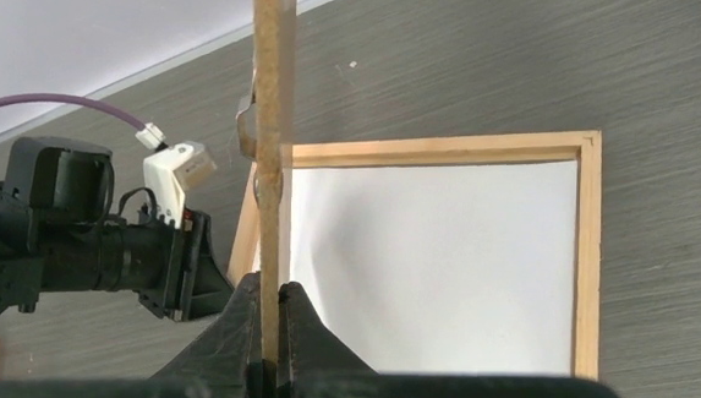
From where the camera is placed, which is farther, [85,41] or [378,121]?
[85,41]

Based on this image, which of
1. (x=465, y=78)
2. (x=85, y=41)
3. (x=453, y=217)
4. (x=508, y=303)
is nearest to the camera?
(x=508, y=303)

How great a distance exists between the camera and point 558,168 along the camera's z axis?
19.14 inches

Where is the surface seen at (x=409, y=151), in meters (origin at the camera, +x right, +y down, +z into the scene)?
(0.055, -0.046, 0.527)

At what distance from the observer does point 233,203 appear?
23.27 inches

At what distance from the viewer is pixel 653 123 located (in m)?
0.475

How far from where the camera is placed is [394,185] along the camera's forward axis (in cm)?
53.3

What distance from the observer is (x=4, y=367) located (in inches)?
24.08

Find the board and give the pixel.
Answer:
[268,75]

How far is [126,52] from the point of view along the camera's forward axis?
722 millimetres

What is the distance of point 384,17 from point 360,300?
1.065 feet

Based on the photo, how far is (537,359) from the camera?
1.413 ft

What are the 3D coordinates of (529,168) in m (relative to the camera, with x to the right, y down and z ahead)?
(0.157, -0.026, 0.495)

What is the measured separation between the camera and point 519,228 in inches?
18.76

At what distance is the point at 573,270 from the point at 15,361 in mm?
643

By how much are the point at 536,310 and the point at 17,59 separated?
0.730 metres

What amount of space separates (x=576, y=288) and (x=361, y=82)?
30.3 centimetres

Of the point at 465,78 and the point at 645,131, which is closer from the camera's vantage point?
the point at 645,131
